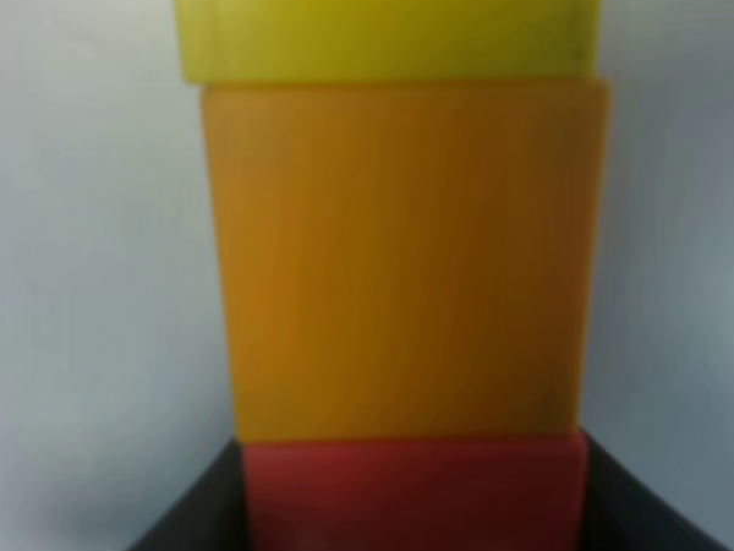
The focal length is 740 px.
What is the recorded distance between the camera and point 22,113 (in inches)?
4.38

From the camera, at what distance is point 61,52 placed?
0.110m

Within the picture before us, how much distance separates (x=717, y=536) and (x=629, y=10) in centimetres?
7.4

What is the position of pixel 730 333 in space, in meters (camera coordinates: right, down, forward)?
(0.063, 0.010, 0.131)

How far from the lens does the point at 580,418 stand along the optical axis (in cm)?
13.5

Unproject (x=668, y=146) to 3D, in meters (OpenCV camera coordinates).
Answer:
(0.048, -0.021, 0.119)

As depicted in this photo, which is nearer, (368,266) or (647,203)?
(368,266)

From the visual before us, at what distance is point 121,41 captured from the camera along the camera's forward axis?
0.110 m

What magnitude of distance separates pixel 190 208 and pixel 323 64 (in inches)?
1.70

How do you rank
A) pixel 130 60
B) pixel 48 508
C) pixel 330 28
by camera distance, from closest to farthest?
pixel 330 28 → pixel 130 60 → pixel 48 508

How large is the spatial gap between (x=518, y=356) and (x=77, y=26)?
0.078 meters

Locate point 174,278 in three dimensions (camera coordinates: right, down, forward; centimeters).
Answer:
(-3.1, 0.0, 12.1)

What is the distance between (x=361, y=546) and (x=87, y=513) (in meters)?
0.037

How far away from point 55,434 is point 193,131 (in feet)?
0.188

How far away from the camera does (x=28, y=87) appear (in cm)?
11.1

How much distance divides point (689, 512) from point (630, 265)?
0.043 m

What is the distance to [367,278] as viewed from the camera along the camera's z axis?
92 mm

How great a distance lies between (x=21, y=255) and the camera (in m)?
0.118

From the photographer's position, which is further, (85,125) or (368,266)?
(85,125)

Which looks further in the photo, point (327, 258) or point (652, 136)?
point (652, 136)

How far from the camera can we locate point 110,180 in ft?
0.377

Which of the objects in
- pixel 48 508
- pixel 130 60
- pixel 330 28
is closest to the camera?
pixel 330 28

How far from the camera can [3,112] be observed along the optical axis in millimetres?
111
